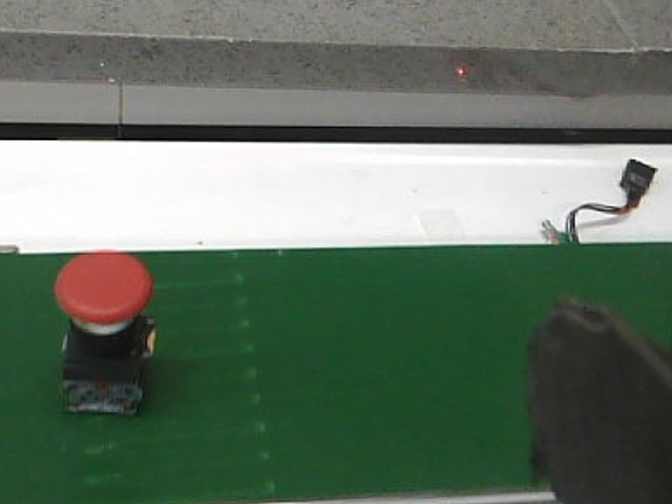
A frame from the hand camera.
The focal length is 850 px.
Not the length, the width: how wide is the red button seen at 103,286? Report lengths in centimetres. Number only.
4.0
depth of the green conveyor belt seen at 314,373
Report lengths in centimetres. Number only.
40.8
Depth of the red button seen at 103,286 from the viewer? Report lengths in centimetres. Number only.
35.2
